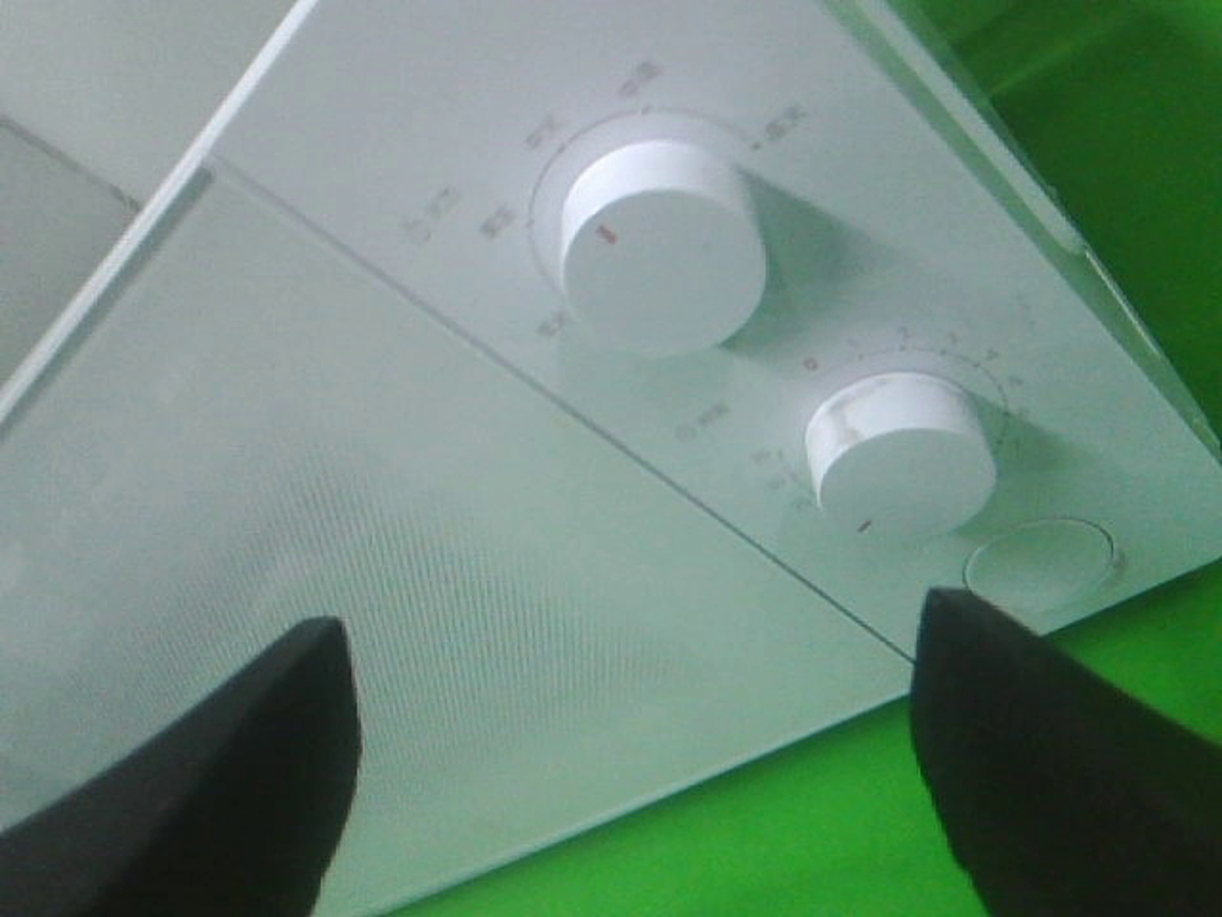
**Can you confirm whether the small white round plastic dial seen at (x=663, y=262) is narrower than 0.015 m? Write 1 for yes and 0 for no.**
0

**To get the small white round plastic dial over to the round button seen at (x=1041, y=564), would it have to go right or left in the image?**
right

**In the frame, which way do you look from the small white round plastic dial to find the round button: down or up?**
down

